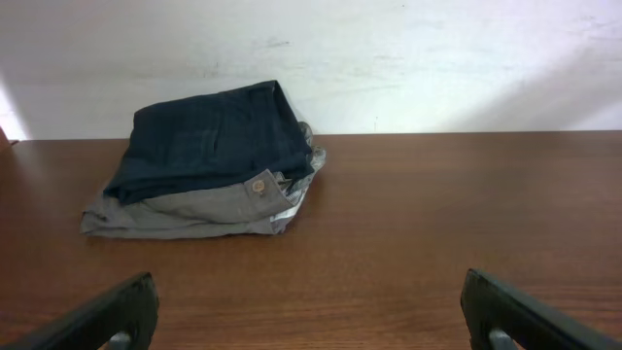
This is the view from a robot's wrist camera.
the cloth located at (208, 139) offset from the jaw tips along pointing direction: 34.6 centimetres
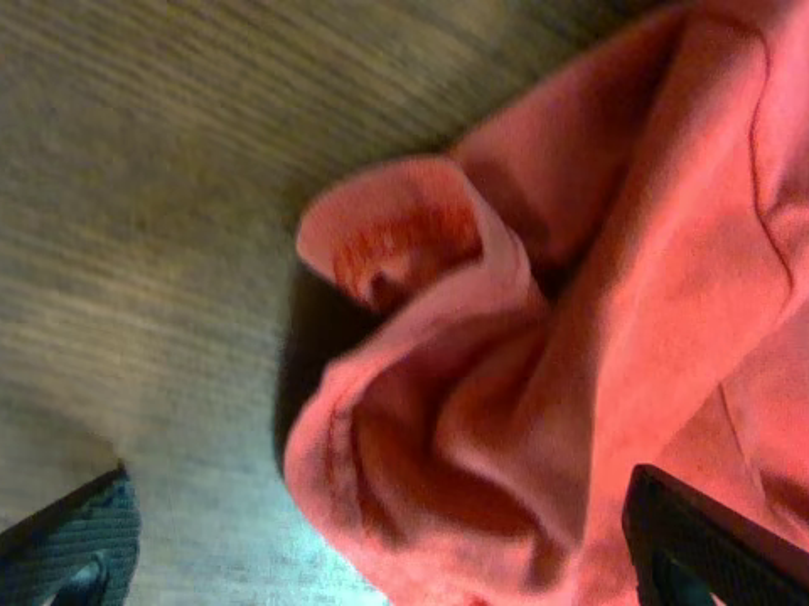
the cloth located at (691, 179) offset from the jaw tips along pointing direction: 2.3 centimetres
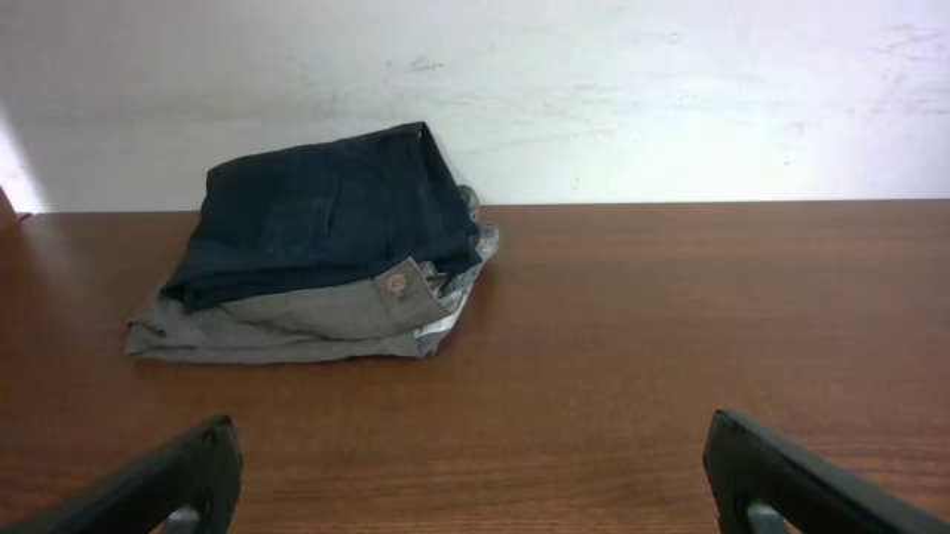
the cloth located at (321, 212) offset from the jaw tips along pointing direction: 34.6 centimetres
